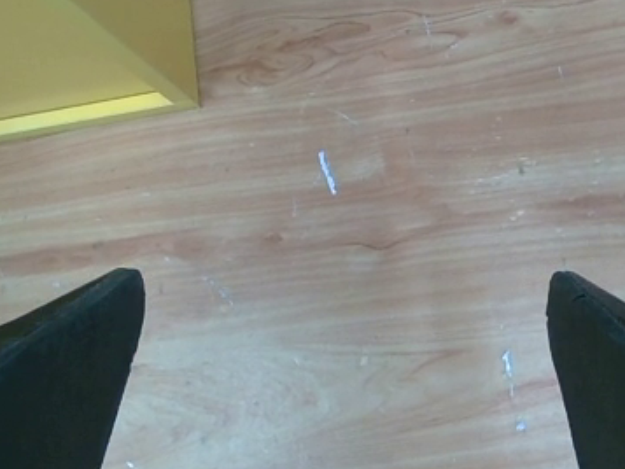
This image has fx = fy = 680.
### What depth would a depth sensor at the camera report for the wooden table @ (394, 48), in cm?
39 cm

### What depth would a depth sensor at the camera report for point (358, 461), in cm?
36 cm

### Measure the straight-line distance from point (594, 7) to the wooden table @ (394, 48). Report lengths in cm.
12 cm

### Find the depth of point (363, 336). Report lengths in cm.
37 cm

